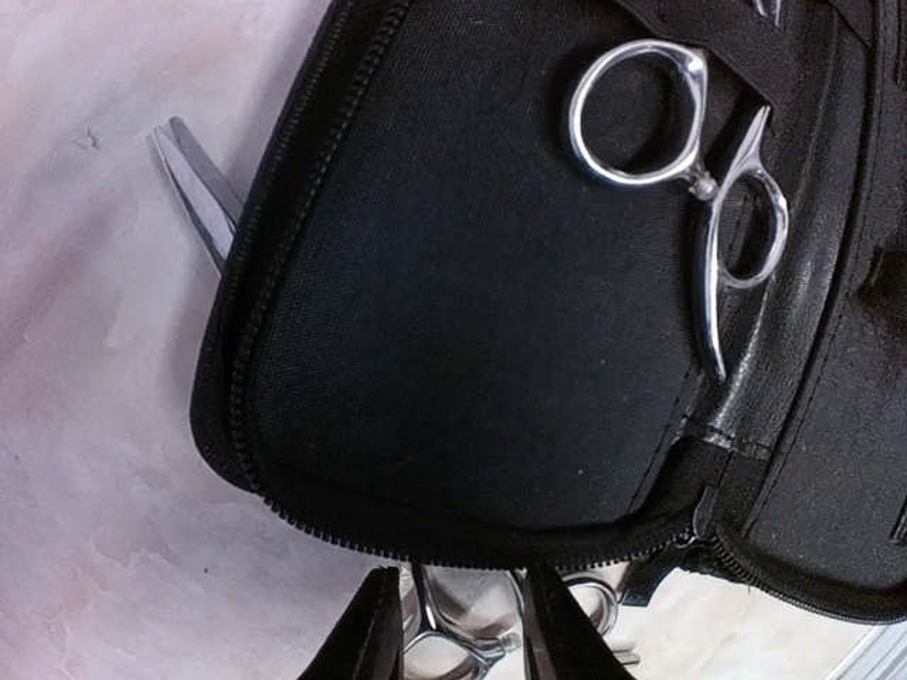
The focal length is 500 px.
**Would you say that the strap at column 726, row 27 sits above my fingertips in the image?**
yes

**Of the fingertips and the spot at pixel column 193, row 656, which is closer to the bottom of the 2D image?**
the spot at pixel column 193, row 656

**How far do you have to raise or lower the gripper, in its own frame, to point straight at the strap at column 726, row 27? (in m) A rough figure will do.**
up by 0.11

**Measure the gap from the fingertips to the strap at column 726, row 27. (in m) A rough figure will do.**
0.13

